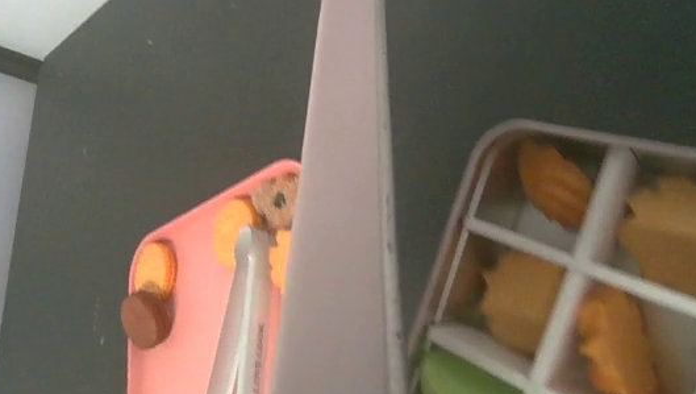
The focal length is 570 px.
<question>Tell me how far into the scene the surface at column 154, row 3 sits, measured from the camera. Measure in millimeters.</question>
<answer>Around 573 mm.</answer>
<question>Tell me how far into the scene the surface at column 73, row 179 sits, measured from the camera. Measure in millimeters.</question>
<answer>I'd estimate 624 mm.</answer>
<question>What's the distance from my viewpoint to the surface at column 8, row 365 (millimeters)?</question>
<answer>The camera is 641 mm from the surface at column 8, row 365.</answer>
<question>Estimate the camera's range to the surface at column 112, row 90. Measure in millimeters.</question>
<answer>About 600 mm.</answer>
